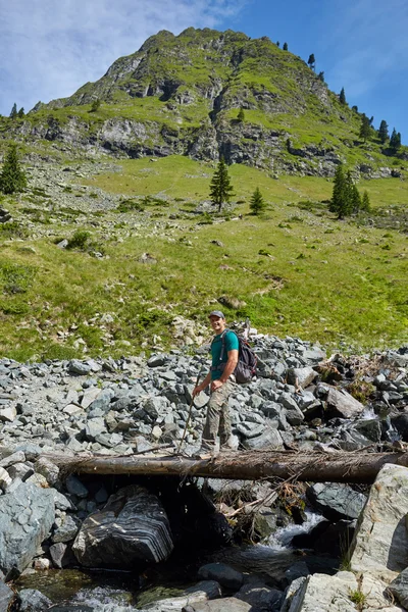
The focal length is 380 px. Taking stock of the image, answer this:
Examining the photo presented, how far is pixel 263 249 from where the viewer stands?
134ft

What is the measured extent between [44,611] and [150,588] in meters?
1.59

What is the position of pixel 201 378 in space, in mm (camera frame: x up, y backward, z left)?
(-2713, -13977, 95)

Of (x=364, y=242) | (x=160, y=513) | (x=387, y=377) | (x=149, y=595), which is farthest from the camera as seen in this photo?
(x=364, y=242)

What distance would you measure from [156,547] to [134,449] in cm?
293

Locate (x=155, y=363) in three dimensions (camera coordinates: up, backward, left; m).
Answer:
(-2.42, -15.78, 2.03)

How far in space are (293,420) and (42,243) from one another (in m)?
23.7

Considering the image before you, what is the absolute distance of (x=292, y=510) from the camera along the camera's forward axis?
330 inches

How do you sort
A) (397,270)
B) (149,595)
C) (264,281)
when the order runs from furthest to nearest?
(397,270), (264,281), (149,595)

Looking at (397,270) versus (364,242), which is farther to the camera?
(364,242)

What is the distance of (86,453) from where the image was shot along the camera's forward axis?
8656 millimetres

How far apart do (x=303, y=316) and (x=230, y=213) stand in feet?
156

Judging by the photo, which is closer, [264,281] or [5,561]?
[5,561]

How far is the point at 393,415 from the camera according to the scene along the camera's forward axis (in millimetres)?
12367

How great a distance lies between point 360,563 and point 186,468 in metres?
3.23

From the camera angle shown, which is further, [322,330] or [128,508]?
[322,330]

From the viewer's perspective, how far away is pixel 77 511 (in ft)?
24.4

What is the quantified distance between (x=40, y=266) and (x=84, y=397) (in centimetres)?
1419

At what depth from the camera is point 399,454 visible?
5801 mm

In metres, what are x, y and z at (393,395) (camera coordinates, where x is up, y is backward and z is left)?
(-3.31, -13.92, -7.01)

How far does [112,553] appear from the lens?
646 centimetres

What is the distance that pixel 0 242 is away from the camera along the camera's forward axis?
1071 inches

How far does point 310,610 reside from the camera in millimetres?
3705
